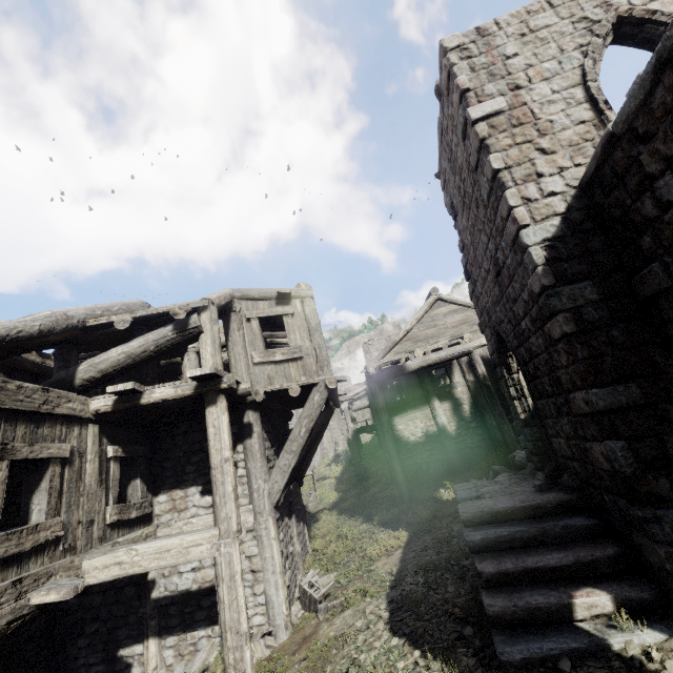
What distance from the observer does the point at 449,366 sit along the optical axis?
660 inches

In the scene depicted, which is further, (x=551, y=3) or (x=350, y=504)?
(x=350, y=504)

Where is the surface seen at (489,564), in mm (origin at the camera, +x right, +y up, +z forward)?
(2664, -3964, 5859)

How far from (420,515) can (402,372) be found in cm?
569

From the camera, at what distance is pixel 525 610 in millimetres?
5023

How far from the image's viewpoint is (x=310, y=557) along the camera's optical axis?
11.1m

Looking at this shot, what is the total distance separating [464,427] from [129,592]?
44.4ft

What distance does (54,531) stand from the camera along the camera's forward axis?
5195 mm

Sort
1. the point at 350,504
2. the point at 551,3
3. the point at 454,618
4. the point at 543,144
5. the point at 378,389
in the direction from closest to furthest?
the point at 454,618 < the point at 543,144 < the point at 551,3 < the point at 378,389 < the point at 350,504

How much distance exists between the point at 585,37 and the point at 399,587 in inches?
472

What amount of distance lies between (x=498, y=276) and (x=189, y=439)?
28.0 ft

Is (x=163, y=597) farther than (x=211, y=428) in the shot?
Yes

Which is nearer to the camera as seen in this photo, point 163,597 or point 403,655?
point 403,655

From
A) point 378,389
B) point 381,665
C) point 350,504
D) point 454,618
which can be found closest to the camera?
point 381,665

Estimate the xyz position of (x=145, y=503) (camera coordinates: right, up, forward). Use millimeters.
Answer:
(-4245, -3707, 7484)

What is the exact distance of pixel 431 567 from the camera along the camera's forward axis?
782cm

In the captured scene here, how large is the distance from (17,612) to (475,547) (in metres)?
7.07

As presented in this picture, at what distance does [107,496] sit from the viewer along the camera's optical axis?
6516 millimetres

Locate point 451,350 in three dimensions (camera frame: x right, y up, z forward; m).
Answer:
(5.08, -0.63, 14.84)

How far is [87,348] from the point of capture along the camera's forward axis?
11.3 m

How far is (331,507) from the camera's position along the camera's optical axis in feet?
56.7

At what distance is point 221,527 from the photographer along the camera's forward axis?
5.76m

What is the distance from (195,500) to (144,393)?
3.14 meters
